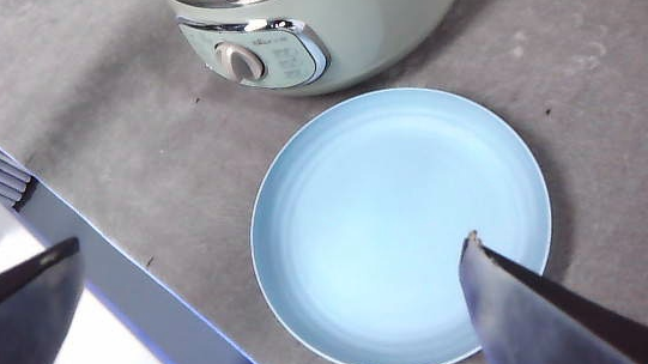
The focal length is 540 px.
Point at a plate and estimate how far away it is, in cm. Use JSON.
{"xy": [395, 220], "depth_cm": 38.0}
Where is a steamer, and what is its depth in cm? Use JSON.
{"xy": [359, 6], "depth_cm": 35.8}
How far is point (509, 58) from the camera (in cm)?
40.2
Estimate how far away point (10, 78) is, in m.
0.676
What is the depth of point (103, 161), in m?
0.539
